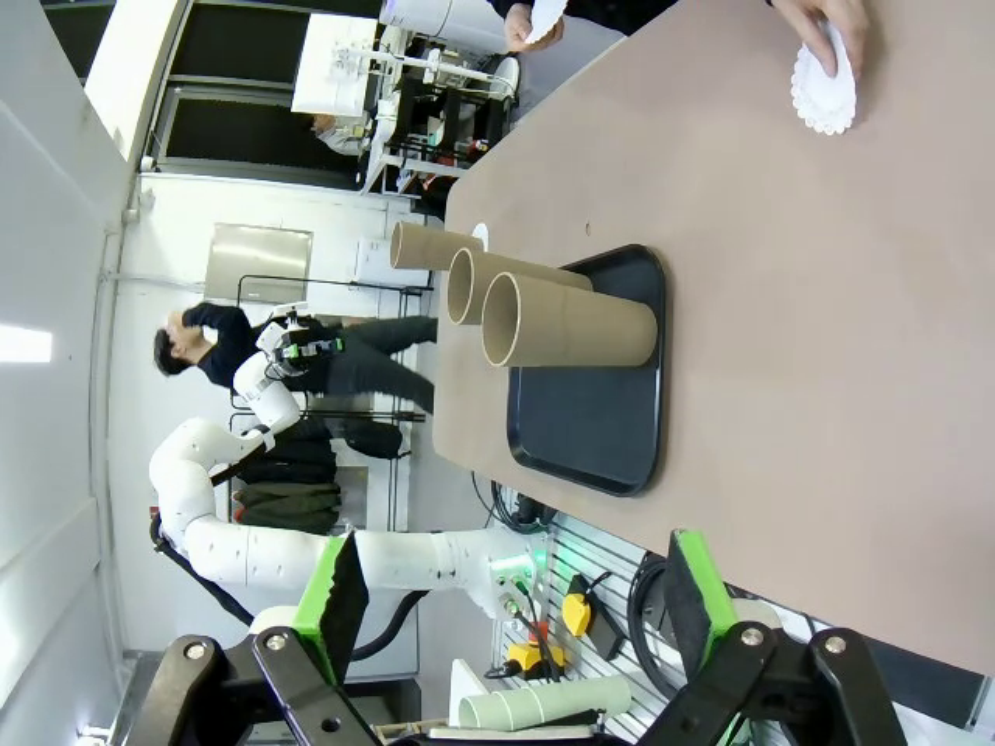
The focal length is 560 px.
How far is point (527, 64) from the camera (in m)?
2.854
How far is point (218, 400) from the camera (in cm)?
389.7
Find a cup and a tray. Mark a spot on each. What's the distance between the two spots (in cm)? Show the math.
Cup: at (540, 322), depth ≈ 47.8 cm
Tray: at (585, 426), depth ≈ 65.7 cm
Difference across the image ≈ 12.0 cm
Depth difference = 65.7 - 47.8 = 17.9 cm
Straight-line distance = sqrt(difference across the image^2 + depth difference^2) = sqrt(12.0^2 + 17.9^2) = 21.6 cm
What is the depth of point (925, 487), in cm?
27.9
